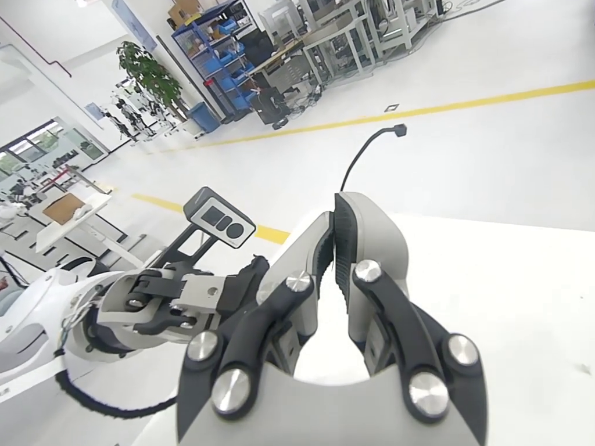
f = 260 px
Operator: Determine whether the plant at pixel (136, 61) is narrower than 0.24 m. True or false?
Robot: False
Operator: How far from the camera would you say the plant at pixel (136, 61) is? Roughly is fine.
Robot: 4.3 m
